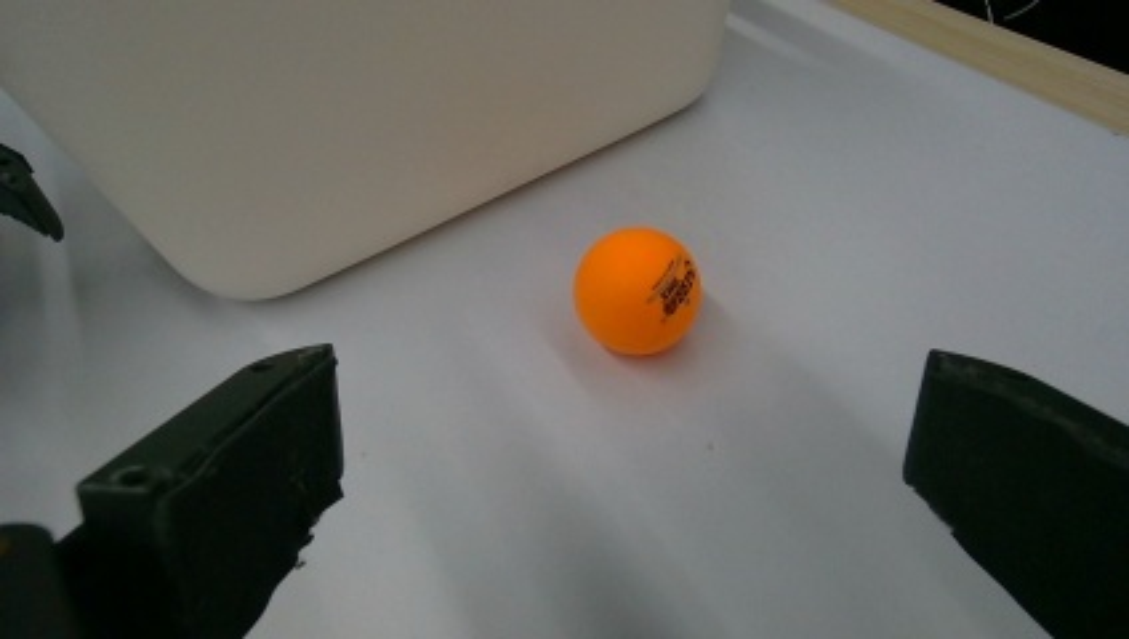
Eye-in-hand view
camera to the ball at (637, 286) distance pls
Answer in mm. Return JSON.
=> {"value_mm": 168}
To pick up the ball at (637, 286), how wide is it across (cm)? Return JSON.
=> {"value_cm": 4}
